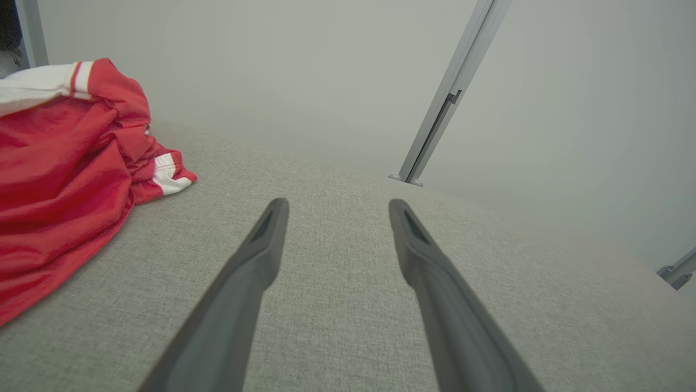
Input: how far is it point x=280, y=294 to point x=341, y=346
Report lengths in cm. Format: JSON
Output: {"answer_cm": 6.0}
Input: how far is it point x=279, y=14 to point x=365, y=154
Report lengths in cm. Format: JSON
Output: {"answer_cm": 39.0}
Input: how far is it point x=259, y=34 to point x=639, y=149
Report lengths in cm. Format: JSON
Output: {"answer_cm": 103.3}
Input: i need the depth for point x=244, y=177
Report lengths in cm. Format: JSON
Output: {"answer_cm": 33.1}
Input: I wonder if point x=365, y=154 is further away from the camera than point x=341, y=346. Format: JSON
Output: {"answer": true}
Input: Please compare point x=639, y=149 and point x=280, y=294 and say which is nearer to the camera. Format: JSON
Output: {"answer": "point x=280, y=294"}
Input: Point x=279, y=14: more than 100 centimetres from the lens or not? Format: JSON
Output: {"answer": false}
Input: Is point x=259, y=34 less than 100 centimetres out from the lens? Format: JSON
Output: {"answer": true}
